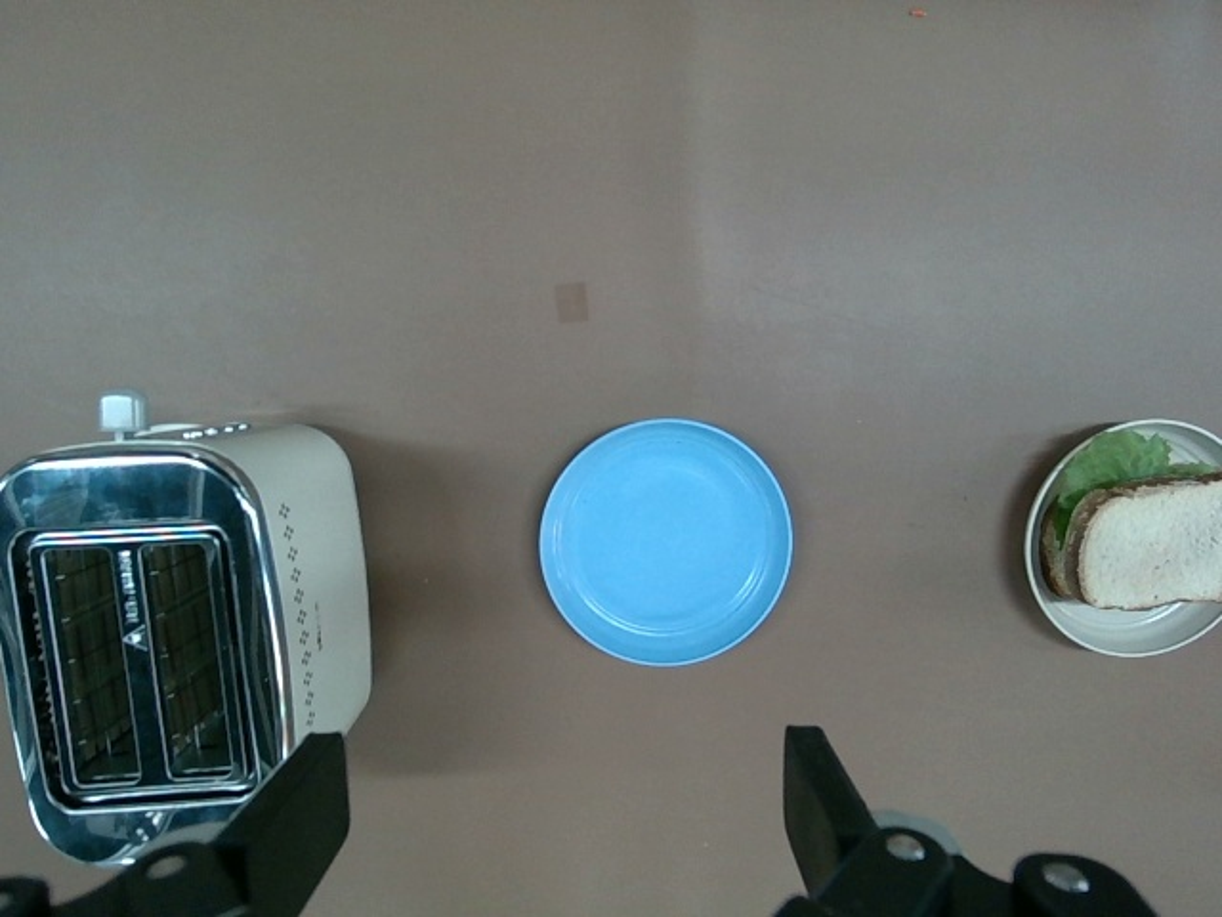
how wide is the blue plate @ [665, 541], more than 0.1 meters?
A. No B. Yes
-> B
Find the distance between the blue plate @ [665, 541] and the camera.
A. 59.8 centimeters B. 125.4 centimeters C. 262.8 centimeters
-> A
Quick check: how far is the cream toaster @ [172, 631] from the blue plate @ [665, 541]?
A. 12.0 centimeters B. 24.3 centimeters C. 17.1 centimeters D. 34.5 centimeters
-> D
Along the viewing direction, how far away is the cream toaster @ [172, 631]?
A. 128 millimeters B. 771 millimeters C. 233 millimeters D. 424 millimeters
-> D
